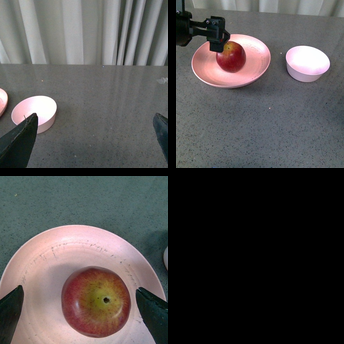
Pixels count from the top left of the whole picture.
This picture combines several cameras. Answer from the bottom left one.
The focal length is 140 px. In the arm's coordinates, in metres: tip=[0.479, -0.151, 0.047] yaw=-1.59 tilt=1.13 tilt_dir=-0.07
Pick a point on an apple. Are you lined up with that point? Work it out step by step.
Apple: pixel (95, 301)
Spot straight below the gripper: (68, 309)
Error right in the picture ~ 0.024 m
Error up in the picture ~ 0.005 m
Picture right, in the arm's axes = (cos(yaw), sin(yaw)) = (cos(-1.59), sin(-1.59)) = (-0.019, -1.000)
Picture up, in the arm's axes = (-sin(yaw), cos(yaw)) = (1.000, -0.019)
Move = error right * picture right + error up * picture up = 0.024 * (-0.019, -1.000) + 0.005 * (1.000, -0.019) = (0.005, -0.024) m
New position = tip + move = (0.479, -0.151) + (0.005, -0.024) = (0.484, -0.175) m
Length of the move = sqrt(0.005**2 + (-0.024)**2) = 0.025 m
Lined up (within 0.02 m)? 0.025 >= 0.02, so no
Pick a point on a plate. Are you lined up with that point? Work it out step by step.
Plate: pixel (45, 263)
Spot straight below the gripper: (68, 309)
Error right in the picture ~ -0.030 m
Error up in the picture ~ 0.084 m
Picture right, in the arm's axes = (cos(yaw), sin(yaw)) = (cos(-1.59), sin(-1.59)) = (-0.019, -1.000)
Picture up, in the arm's axes = (-sin(yaw), cos(yaw)) = (1.000, -0.019)
Move = error right * picture right + error up * picture up = -0.030 * (-0.019, -1.000) + 0.084 * (1.000, -0.019) = (0.085, 0.028) m
New position = tip + move = (0.479, -0.151) + (0.085, 0.028) = (0.564, -0.123) m
Length of the move = sqrt(0.085**2 + 0.028**2) = 0.089 m
Lined up (within 0.02 m)? 0.089 >= 0.02, so no
